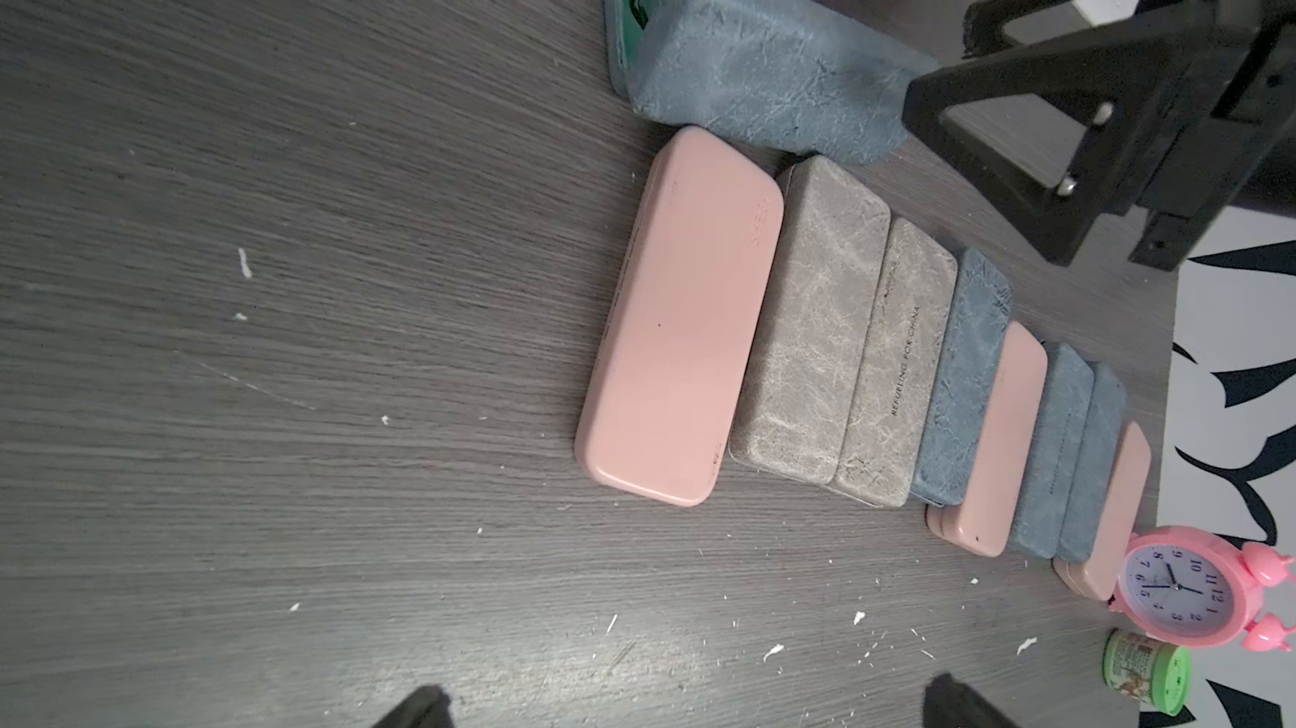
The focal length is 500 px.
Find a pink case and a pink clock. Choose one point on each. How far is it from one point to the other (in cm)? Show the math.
Pink case: pixel (661, 400), depth ≈ 22.3 cm
Pink clock: pixel (1189, 584), depth ≈ 49.1 cm
Offset across the image ≈ 53.1 cm
Depth offset = 49.1 - 22.3 = 26.8 cm
Distance = sqrt(offset across the image^2 + depth offset^2) = sqrt(53.1^2 + 26.8^2) = 59.5 cm
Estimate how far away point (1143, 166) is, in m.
0.147
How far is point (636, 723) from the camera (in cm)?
26.2
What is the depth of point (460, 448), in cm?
21.5
